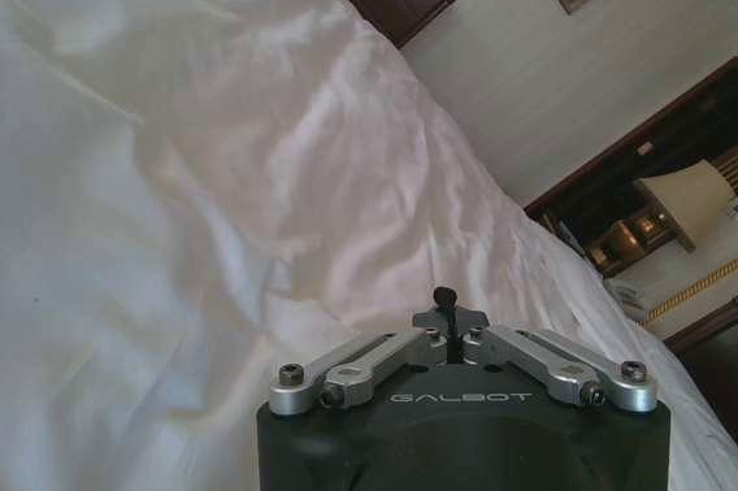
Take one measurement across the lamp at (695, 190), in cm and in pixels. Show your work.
Real span ≈ 30.8 cm
Opposite edges: (664, 215), (718, 173)
Apparent span = √((718 − 664)² + (215 − 173)²) = 68 px
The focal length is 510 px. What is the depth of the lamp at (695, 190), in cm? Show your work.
Depth = focal length × real span ÷ apparent span = 510 × 30.8 ÷ 68 = 231.0 cm
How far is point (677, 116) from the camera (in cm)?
344.9
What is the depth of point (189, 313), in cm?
26.4
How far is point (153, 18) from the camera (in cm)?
39.0
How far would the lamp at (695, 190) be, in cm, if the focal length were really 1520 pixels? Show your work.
Depth = focal length × real span ÷ apparent span = 1520 × 30.8 ÷ 68 = 688.5 cm
